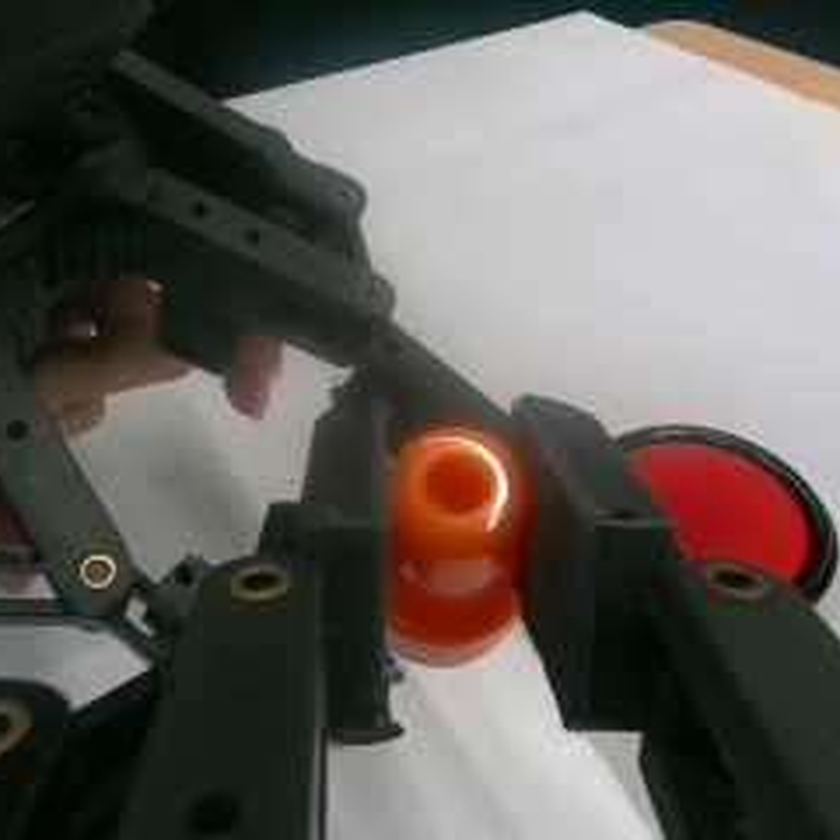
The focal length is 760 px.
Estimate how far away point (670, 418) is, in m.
0.250
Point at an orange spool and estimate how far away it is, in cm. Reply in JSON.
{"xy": [460, 498], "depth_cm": 9.5}
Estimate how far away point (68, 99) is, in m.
0.115
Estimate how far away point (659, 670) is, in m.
0.072
